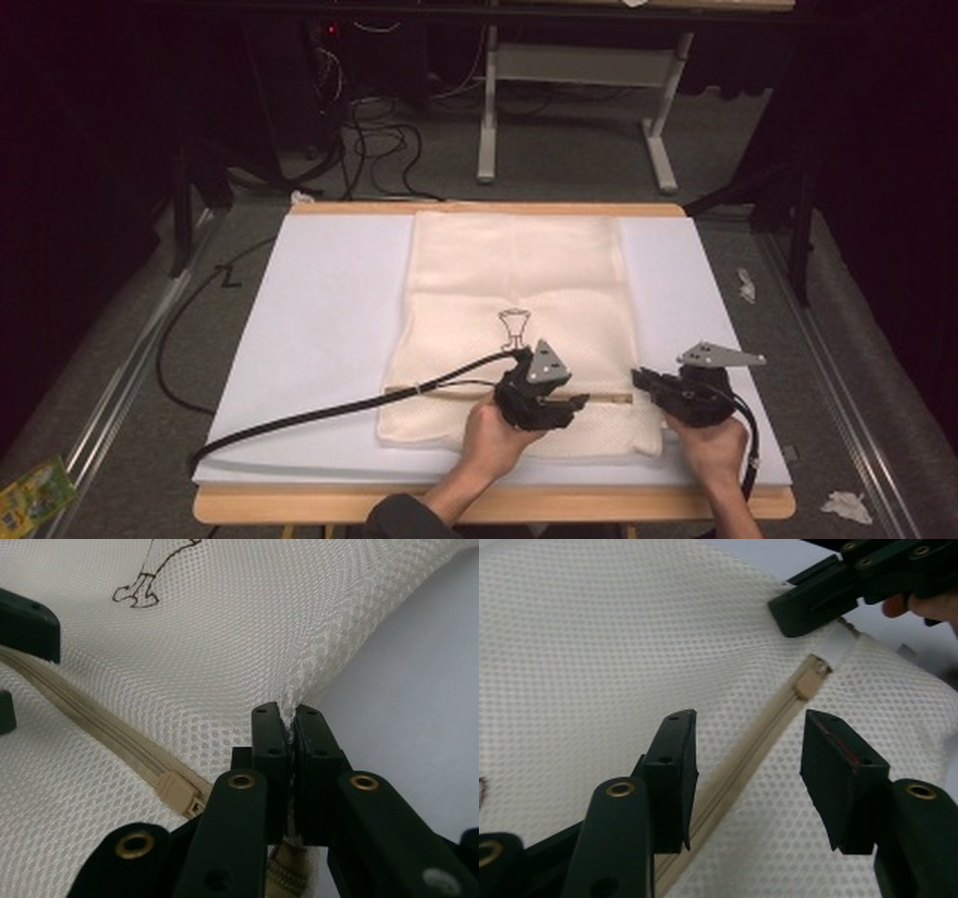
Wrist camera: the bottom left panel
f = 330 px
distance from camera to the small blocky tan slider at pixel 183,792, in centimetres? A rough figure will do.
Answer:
~11 centimetres.
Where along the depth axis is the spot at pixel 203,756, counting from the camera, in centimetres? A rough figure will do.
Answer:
~12 centimetres.
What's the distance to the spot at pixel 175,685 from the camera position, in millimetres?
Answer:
~164 millimetres.
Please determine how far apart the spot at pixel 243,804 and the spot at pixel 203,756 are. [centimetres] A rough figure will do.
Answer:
~5 centimetres.
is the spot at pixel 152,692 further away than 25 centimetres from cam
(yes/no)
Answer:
No.
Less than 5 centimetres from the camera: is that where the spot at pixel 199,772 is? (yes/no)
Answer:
No.
